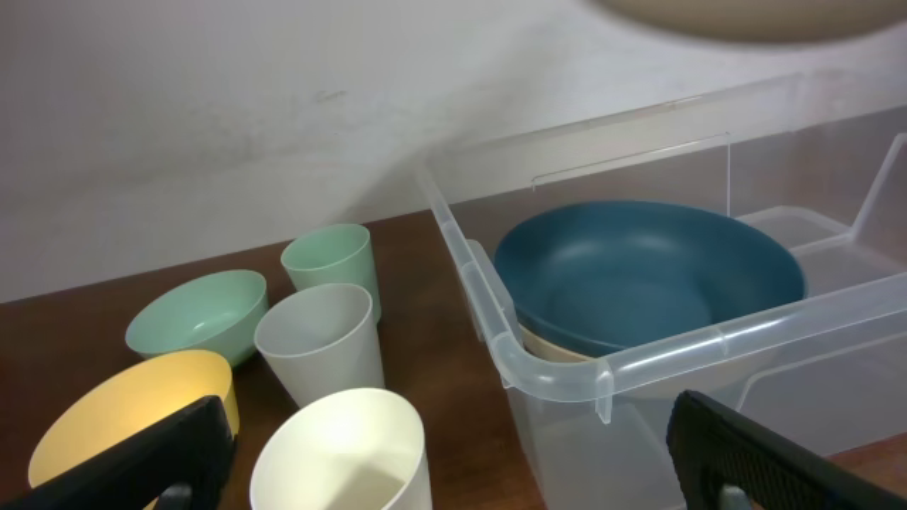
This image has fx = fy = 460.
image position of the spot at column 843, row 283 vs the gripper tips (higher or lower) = higher
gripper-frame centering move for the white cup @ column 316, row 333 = 0.10 meters left, then 0.12 meters down
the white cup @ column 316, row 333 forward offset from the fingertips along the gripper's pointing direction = 0.20 meters
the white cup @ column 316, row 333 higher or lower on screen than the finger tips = higher
